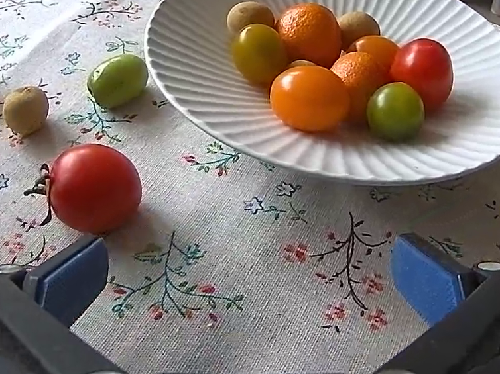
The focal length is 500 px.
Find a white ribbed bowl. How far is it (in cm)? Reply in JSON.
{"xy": [483, 120], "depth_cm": 22.6}
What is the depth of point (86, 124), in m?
0.258
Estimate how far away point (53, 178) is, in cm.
19.2
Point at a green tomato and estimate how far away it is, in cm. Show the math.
Position in the image: (394, 108)
Edges: (395, 83), (395, 141)
Apparent size = 141 − 83 = 58 px
Real size ≈ 2.7 cm
Depth = focal length × real size ÷ apparent size = 500 × 2.7 ÷ 58 = 23.3 cm
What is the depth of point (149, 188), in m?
0.227
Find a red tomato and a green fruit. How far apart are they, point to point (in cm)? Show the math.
Red tomato: at (420, 63), depth ≈ 23.1 cm
Green fruit: at (119, 81), depth ≈ 25.6 cm
Gap in the image plane ≈ 15.3 cm
Depth gap = 25.6 − 23.1 = 2.5 cm
Distance = √(gap in the image plane² + depth gap²) = √(15.3² + 2.5²) = 15.5 cm
